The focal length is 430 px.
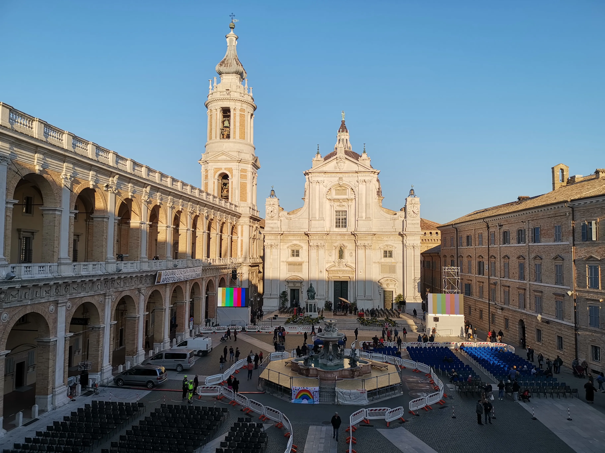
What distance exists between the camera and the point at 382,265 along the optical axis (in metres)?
55.3

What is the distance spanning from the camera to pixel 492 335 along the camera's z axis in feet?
129

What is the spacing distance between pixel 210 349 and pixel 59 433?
1709 cm

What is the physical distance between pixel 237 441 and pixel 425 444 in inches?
295

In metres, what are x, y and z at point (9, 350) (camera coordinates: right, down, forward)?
(-15.42, 6.53, 22.78)

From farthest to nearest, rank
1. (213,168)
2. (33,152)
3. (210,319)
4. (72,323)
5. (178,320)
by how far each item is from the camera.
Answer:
(213,168) → (210,319) → (178,320) → (72,323) → (33,152)

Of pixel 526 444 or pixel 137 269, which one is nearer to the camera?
pixel 526 444

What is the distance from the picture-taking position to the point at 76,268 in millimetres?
22969

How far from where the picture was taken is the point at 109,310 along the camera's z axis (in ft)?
85.9

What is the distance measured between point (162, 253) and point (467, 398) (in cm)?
2416

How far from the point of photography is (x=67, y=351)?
22922mm

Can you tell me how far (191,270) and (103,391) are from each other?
1420 centimetres

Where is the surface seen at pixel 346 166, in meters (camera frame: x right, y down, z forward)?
(5.72, -7.71, 55.78)

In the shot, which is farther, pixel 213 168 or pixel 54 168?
pixel 213 168

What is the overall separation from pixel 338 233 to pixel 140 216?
1167 inches

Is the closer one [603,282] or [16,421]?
[16,421]

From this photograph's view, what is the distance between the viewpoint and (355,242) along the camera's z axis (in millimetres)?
55469

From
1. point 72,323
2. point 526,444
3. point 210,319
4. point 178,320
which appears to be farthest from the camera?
point 210,319

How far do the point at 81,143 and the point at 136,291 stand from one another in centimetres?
1052

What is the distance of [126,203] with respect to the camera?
30750 millimetres

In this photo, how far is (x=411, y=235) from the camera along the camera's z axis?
179 ft

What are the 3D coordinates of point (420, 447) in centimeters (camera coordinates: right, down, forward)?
(464, 876, 1708)

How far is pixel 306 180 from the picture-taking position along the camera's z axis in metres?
57.1
